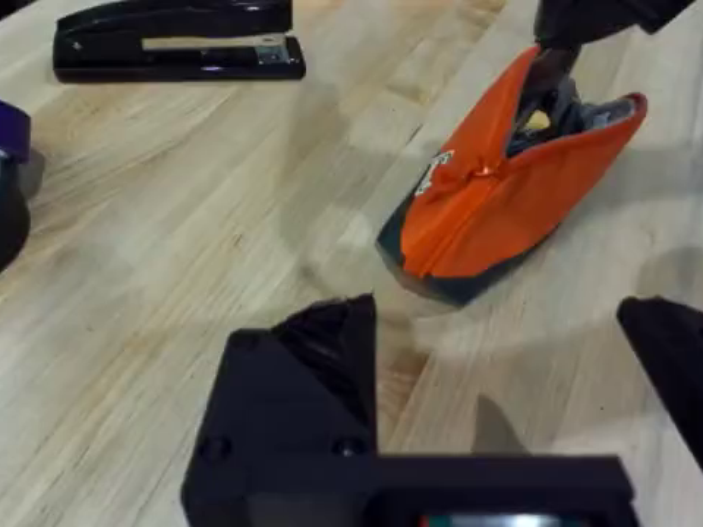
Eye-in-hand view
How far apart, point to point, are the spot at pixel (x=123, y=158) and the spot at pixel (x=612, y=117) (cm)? My estimate is 36.1 cm.
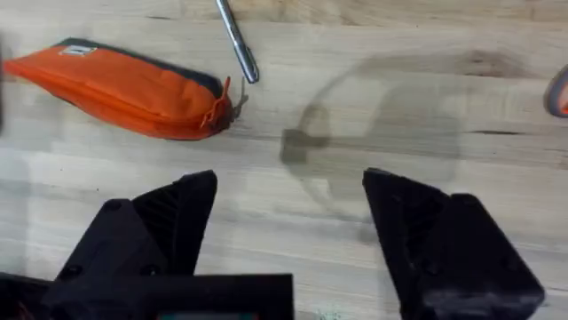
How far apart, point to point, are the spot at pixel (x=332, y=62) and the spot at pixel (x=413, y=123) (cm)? My estimate is 11.3 cm.
